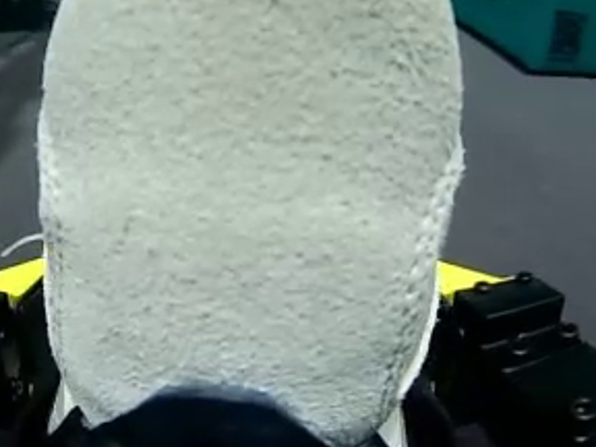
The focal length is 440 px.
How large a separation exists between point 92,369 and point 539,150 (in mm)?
263

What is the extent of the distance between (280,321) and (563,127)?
293 millimetres

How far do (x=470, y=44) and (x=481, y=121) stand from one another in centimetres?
18.7

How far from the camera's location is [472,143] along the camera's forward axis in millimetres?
242

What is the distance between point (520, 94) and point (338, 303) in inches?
12.64

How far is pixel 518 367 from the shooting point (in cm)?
6.6

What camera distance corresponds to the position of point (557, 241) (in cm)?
17.7

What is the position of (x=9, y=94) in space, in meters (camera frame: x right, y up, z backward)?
(-0.204, 0.082, -0.253)

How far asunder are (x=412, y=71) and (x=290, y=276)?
0.097 feet

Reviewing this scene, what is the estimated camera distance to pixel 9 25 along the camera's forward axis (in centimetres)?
39.0

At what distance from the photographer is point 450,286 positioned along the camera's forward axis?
0.314ft

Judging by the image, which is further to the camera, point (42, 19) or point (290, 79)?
point (42, 19)

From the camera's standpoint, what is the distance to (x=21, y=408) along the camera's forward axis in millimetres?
71

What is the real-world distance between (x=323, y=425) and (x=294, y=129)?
1.63 inches

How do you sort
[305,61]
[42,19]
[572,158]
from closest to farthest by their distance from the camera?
[305,61]
[572,158]
[42,19]

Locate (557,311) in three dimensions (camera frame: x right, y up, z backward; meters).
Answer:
(0.053, -0.021, -0.078)

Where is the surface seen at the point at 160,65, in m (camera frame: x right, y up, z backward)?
(-0.016, 0.018, -0.047)

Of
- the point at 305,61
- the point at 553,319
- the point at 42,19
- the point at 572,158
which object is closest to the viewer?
the point at 305,61

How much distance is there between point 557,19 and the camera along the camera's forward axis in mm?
311

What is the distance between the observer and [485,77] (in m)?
0.329

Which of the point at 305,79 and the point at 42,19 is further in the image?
the point at 42,19

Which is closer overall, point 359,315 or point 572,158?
point 359,315

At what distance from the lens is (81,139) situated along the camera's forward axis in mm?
50
